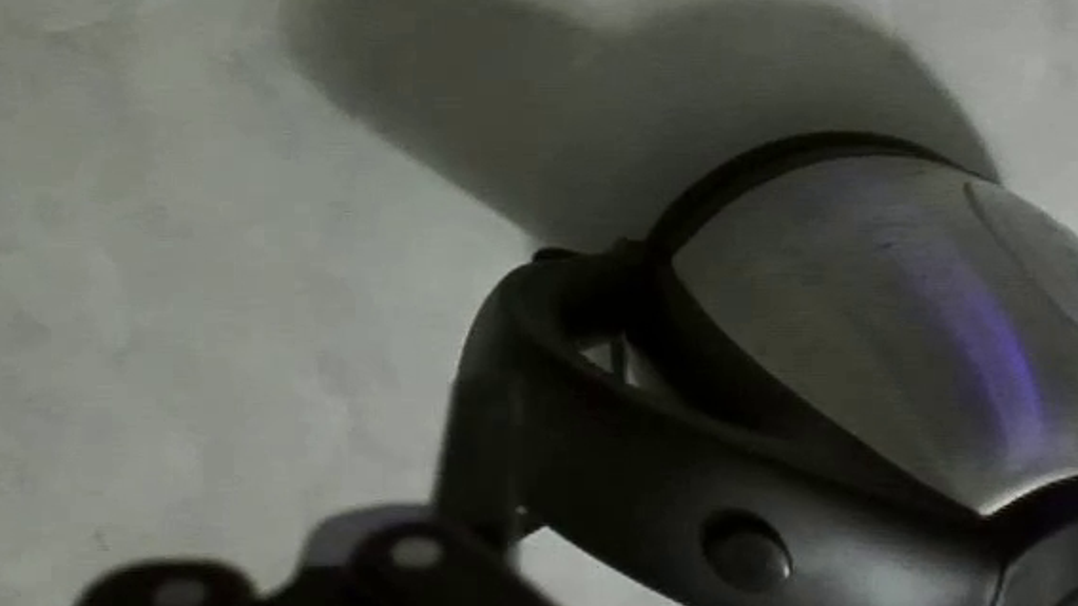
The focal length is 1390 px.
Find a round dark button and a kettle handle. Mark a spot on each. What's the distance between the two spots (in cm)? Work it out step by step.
Round dark button: at (738, 540), depth ~ 28.4 cm
Kettle handle: at (831, 559), depth ~ 28.5 cm
Offset in the image plane ~ 2.0 cm
Depth offset = 28.5 - 28.4 = 0.1 cm
Distance = sqrt(offset in the image plane**2 + depth offset**2) = sqrt(2.0**2 + 0.1**2) = 2.0 cm
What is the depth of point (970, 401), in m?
0.320
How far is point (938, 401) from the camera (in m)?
0.323
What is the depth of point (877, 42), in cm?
48.9
